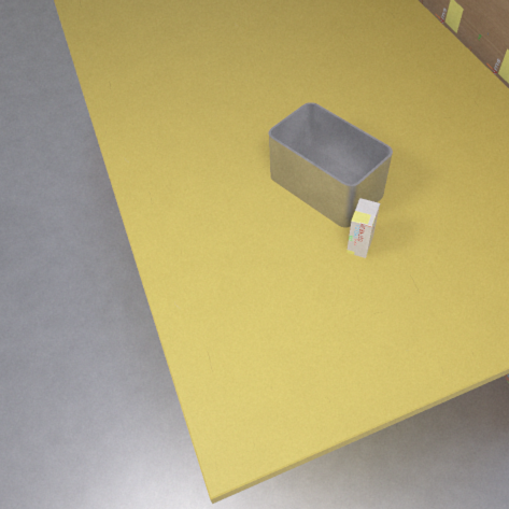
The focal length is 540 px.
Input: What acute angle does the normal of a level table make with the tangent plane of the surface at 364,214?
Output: 90 deg
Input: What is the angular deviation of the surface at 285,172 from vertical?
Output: 0 deg
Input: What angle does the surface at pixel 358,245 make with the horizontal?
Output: 90 deg
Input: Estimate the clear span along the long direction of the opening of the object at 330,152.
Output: 7.4 inches
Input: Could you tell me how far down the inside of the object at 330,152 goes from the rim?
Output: 4.0 inches
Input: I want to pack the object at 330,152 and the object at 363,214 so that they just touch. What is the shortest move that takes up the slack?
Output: 0.5 inches
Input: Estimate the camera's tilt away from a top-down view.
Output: 36 deg
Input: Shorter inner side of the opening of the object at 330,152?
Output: 4.4 inches
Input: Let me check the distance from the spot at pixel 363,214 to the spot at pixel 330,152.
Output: 8.9 inches
